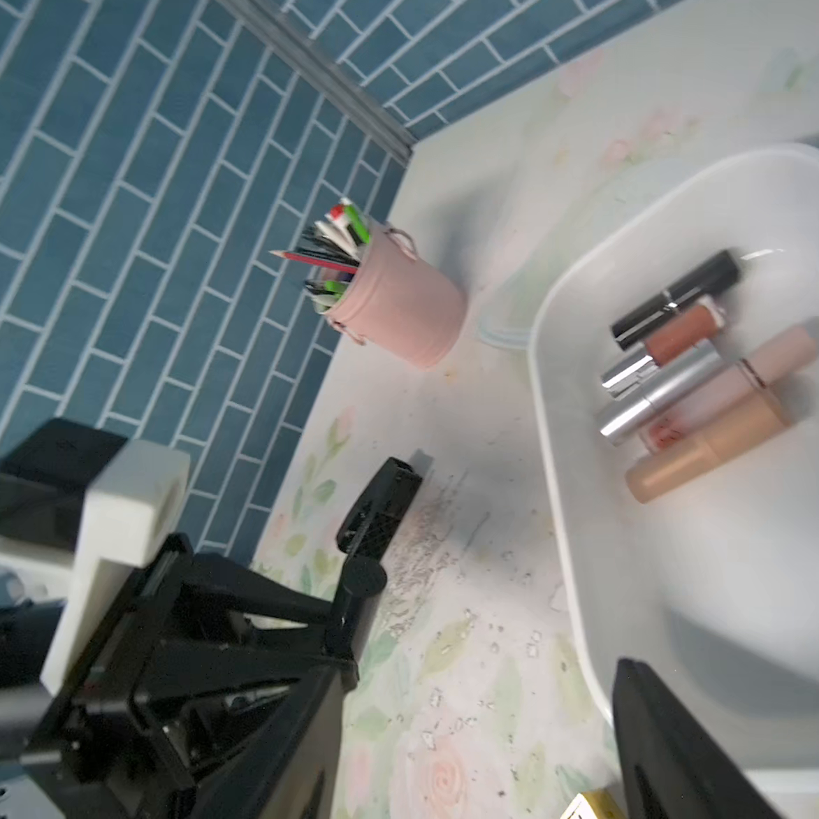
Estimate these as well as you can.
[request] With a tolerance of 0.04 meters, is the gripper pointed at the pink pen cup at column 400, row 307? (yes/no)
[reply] no
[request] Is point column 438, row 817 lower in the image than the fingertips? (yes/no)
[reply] yes
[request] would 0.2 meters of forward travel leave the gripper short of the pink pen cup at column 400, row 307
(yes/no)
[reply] yes
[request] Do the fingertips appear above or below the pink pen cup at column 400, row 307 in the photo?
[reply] below
